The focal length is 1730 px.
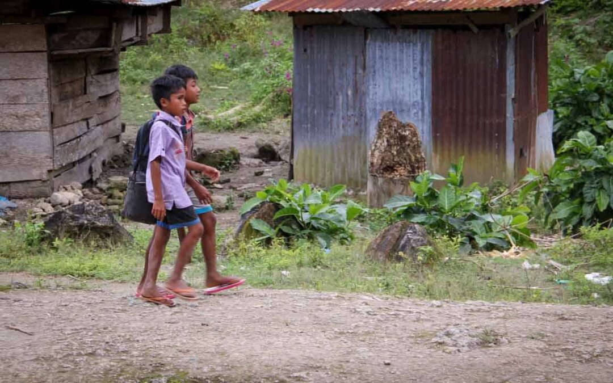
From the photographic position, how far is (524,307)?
10937 millimetres

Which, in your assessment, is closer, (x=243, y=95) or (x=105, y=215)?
(x=105, y=215)

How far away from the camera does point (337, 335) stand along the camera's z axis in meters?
9.54

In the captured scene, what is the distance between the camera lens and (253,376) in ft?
27.3

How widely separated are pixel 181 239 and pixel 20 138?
8.69 meters

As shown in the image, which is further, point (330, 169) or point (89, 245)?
point (330, 169)

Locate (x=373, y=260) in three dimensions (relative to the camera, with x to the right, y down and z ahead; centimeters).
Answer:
(55, 56, 1426)

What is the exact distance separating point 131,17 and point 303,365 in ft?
52.0

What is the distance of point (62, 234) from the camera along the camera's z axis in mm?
15687

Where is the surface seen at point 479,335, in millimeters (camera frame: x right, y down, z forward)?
(947, 784, 9477)

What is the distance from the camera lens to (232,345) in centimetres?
909

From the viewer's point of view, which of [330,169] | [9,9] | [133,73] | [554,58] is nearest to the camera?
[9,9]

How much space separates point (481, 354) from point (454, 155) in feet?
44.8

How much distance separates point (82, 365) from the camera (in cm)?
860

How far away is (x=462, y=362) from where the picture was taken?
8727 mm

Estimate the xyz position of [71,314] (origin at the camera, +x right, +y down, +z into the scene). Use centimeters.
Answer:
(-141, 73, 1037)

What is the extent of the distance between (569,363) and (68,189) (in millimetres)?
13525

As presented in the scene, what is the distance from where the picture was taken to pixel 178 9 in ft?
157

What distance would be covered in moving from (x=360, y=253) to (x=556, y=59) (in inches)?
547

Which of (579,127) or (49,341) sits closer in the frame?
(49,341)

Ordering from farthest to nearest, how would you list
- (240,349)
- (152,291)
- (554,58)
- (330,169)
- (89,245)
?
(554,58), (330,169), (89,245), (152,291), (240,349)

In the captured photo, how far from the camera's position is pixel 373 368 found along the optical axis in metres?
8.55

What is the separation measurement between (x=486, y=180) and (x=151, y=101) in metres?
16.7
